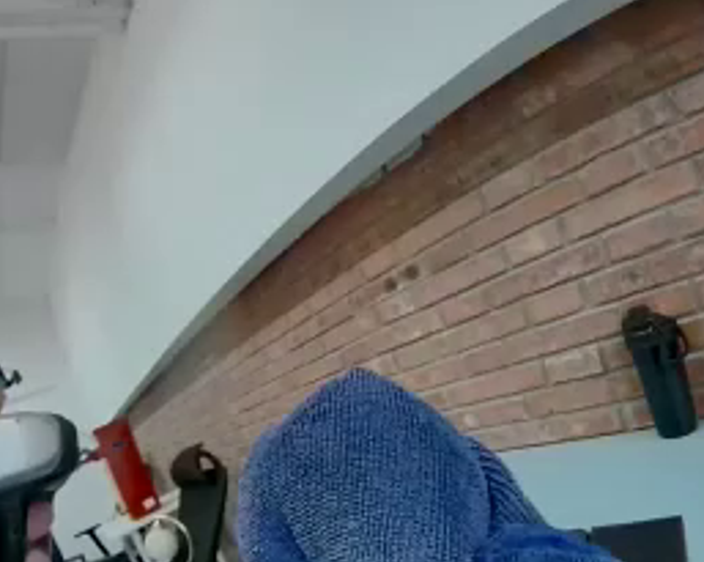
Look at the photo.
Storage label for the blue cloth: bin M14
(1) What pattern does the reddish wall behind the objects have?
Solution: Rows of bricks
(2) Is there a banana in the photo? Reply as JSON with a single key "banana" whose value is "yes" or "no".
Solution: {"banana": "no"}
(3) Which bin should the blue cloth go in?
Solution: The blue cloth should go in bin M14.
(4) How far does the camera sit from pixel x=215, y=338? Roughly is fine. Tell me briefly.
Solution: 6 ft, roughly.
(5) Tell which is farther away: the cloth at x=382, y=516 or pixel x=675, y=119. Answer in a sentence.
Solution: That's pixel x=675, y=119.
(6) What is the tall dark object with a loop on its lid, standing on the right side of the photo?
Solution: A bottle
